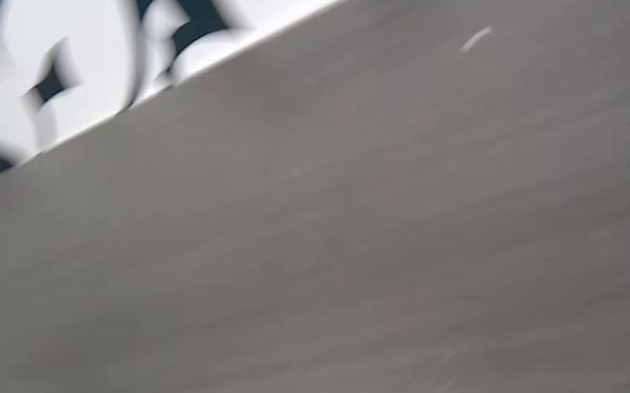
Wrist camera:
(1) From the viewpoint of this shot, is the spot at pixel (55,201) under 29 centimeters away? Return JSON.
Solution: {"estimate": false}
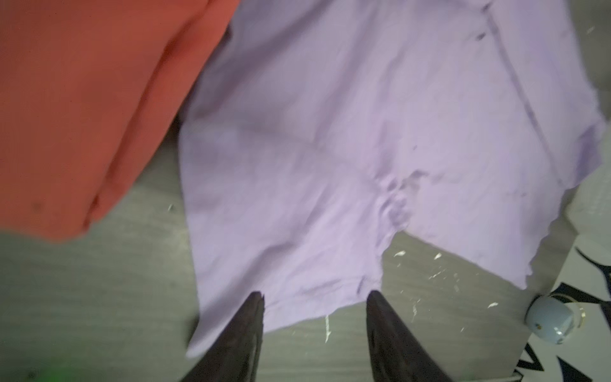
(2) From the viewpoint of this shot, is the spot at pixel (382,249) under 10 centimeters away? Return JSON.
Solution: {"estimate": false}
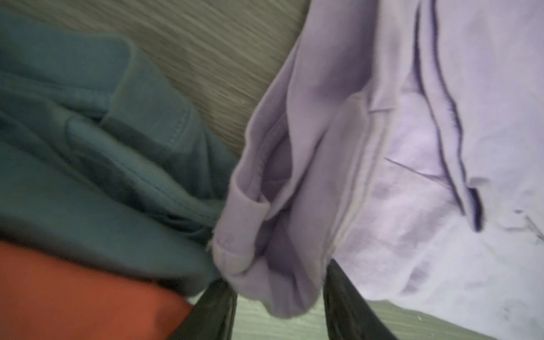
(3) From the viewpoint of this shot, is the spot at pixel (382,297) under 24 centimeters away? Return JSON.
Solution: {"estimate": true}
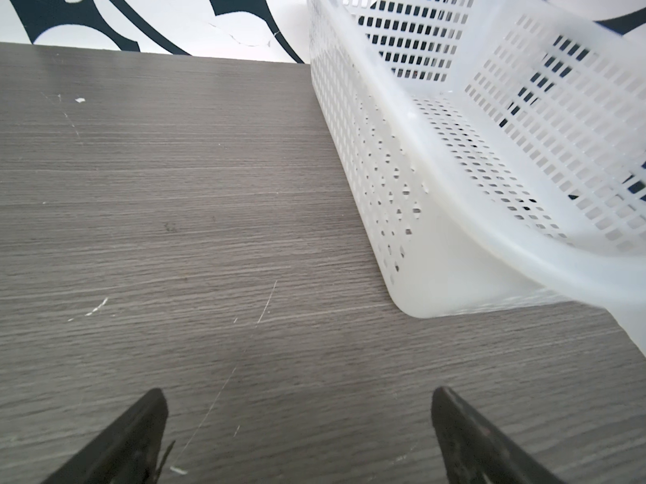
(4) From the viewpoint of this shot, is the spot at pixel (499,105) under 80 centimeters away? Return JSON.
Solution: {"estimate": true}
